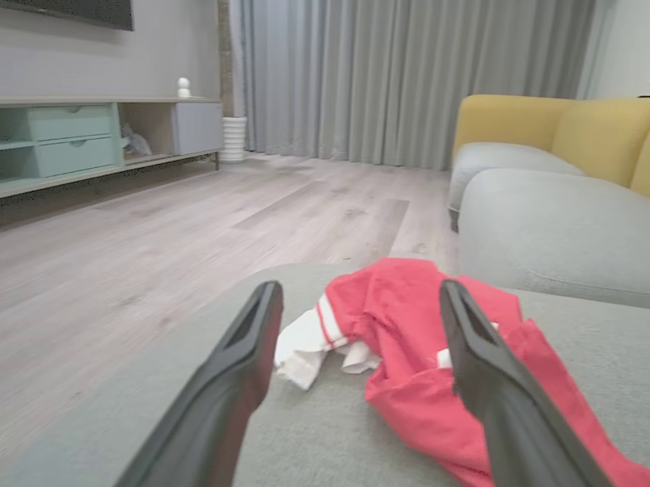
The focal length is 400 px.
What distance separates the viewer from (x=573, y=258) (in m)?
0.617

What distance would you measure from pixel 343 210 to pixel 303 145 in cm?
193.7

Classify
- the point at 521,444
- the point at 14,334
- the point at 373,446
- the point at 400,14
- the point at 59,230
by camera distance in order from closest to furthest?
the point at 521,444, the point at 373,446, the point at 14,334, the point at 59,230, the point at 400,14

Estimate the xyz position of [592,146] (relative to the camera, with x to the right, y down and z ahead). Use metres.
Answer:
(1.271, -0.466, 1.783)

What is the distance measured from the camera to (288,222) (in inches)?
74.84

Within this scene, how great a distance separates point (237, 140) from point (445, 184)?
1686 millimetres

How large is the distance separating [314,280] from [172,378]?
0.707 ft

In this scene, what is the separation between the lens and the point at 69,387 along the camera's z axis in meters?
0.855

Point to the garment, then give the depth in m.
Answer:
[409, 337], 0.271 m

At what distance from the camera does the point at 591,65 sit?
2.903 m

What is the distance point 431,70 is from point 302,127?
127.3cm

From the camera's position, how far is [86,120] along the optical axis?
192.8 cm

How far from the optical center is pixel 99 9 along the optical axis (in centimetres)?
221.3

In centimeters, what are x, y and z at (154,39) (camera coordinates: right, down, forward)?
(-110.4, -133.5, 272.4)

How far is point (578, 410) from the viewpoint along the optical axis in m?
0.220

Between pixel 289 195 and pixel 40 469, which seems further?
pixel 289 195

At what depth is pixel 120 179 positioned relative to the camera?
104.62 inches

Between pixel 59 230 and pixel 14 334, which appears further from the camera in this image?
pixel 59 230
